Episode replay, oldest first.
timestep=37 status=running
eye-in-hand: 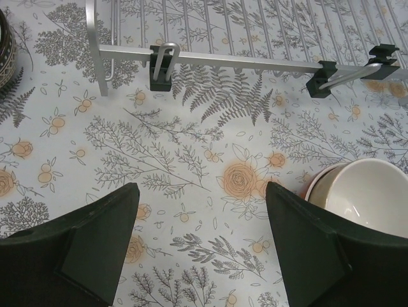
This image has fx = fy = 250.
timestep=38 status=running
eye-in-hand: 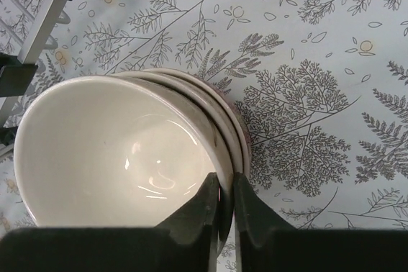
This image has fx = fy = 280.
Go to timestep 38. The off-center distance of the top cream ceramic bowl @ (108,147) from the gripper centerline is 77 mm to the left.
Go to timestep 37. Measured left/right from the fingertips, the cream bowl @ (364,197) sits 172 mm to the right.
